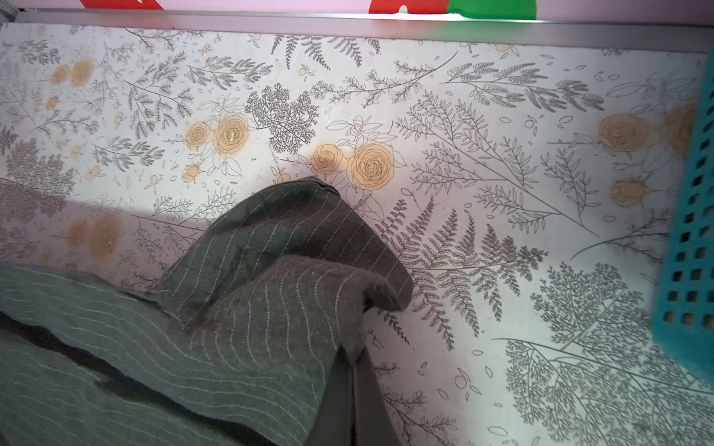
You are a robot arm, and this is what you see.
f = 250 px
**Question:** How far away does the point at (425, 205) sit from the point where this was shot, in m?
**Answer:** About 0.194 m.

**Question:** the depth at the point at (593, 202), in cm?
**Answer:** About 16.9 cm.

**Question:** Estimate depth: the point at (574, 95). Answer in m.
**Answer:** About 0.184 m.

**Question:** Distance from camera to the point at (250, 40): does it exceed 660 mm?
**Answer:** No.

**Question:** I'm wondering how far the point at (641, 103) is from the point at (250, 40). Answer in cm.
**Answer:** About 34.1 cm.

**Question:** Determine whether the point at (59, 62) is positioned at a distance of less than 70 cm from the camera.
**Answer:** Yes.

